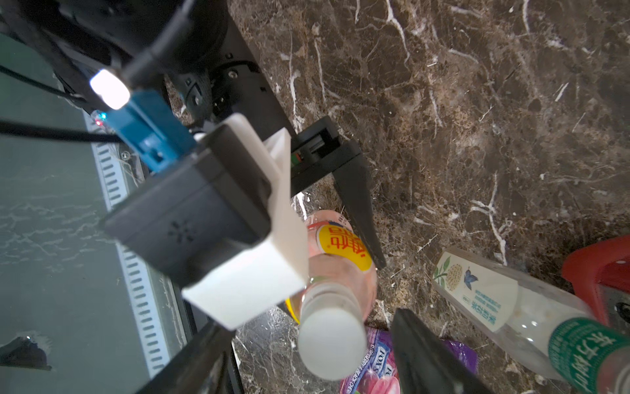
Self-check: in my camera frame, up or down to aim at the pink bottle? up
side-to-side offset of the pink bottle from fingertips 0.2 inches right
